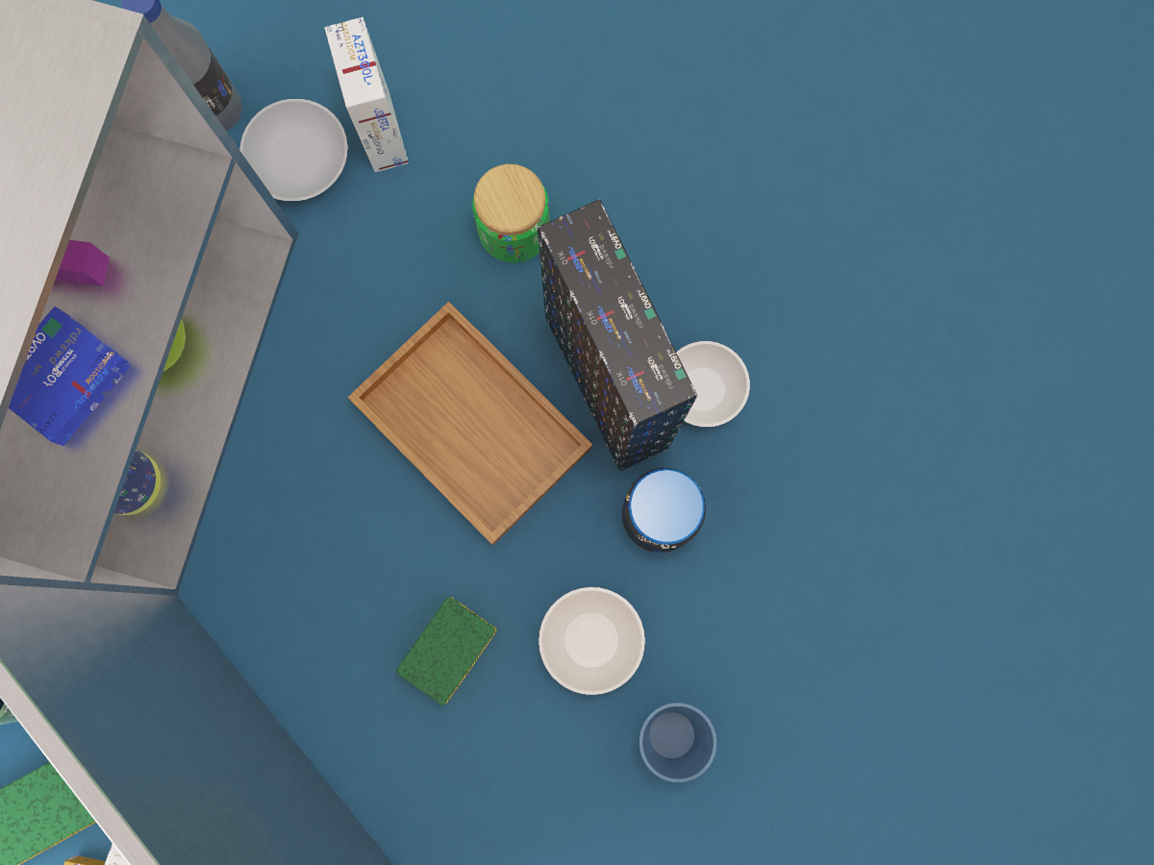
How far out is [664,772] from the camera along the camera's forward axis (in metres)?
1.143

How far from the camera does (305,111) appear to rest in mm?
1288

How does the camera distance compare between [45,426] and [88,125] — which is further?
[45,426]

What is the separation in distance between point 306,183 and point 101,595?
495 mm

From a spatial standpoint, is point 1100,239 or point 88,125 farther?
point 1100,239

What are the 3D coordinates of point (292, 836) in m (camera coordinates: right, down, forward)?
(-0.230, 0.327, 0.989)

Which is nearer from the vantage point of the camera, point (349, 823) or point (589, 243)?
point (589, 243)

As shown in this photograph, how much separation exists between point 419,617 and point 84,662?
402 mm

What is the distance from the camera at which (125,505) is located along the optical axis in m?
1.179

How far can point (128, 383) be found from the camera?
1.017 meters

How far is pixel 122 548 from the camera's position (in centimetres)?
122.4

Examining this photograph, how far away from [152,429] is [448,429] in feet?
0.984

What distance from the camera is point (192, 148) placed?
3.438ft

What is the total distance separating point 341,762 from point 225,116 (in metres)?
0.673

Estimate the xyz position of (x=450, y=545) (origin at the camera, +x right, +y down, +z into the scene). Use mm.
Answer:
(-128, 114, 1237)

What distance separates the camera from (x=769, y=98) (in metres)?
1.310

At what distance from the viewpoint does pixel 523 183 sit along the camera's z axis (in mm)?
1190

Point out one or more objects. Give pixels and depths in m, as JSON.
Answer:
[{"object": "box", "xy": [612, 335], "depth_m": 0.964}, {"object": "bowl", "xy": [714, 383], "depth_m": 1.259}]
